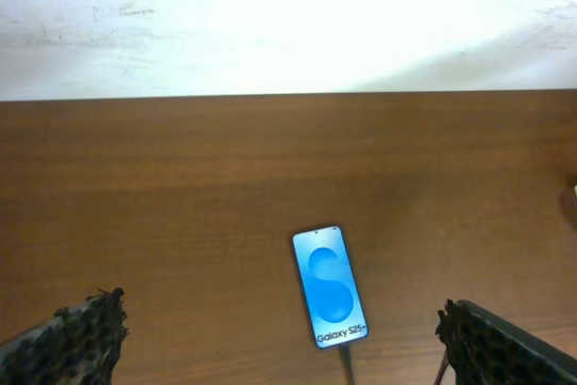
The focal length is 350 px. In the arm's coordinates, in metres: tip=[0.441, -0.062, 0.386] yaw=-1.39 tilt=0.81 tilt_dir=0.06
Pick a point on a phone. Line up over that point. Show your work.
Phone: at (328, 283)
Where the gripper would land: (251, 316)
Offset right in the picture ≈ 0.106 m
Offset up in the picture ≈ 0.045 m
Picture right, in the arm's axes = (cos(yaw), sin(yaw)) = (cos(-1.39), sin(-1.39)) = (0.180, -0.984)
Picture up, in the arm's axes = (-sin(yaw), cos(yaw)) = (0.984, 0.180)
Move = offset right × picture right + offset up × picture up = 0.106 × (0.180, -0.984) + 0.045 × (0.984, 0.180) = (0.063, -0.096) m
Goal = tip + move = (0.441, -0.062) + (0.063, -0.096) = (0.504, -0.158) m
Length of the move = √(0.063² + (-0.096)²) = 0.115 m
Lined up before the move (within 0.02 m)? 0.115 ≥ 0.02, so no
